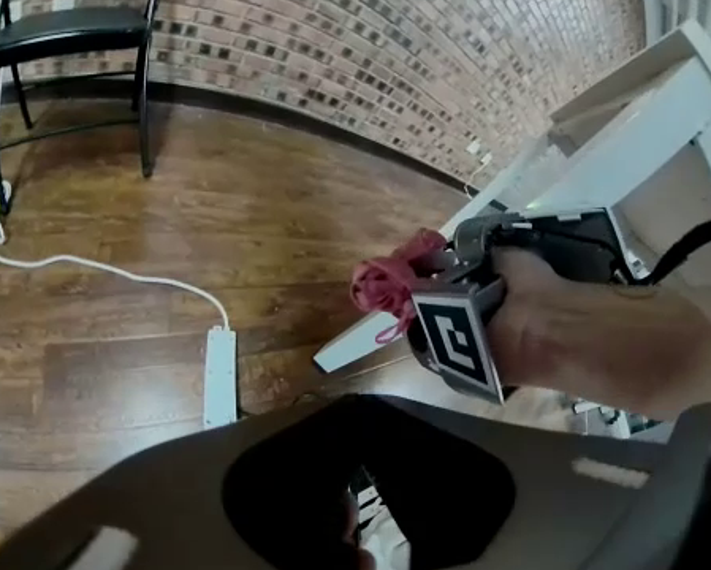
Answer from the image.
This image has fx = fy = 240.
Need depth of the point at 227,319 from the camera. A rough figure will do.
About 471 mm.
Range to the point at 317,135? A rough figure will do.
About 1128 mm.
With the point at 463,377 as zero, what's the depth of the point at 162,301? A rough figure will do.
About 279 mm.
Checking: how far is the point at 483,106 from my camera right now? A rough figure will do.
About 1222 mm.
I need to know if the point at 293,140 is closer than 450 mm to the camera. Yes or no?
No.
What's the range from the camera to the point at 456,382? A rough figure will do.
About 139 mm.
Report the point-to-point distance between the point at 317,135 and the point at 456,382. A rough figure will do.
About 1331 mm.
